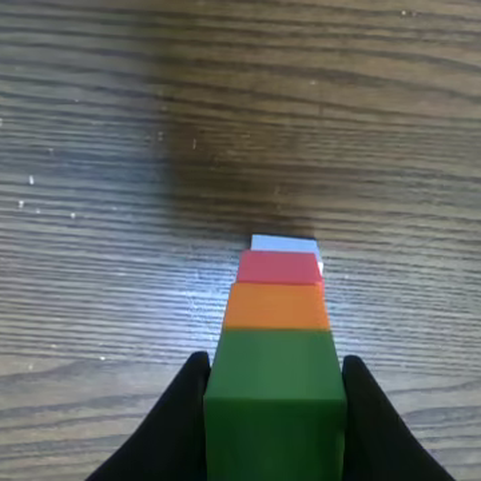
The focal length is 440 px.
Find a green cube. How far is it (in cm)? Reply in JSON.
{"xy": [275, 393], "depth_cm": 8.1}
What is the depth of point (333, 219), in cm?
17.6
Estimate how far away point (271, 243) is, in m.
0.173
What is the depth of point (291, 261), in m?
0.141
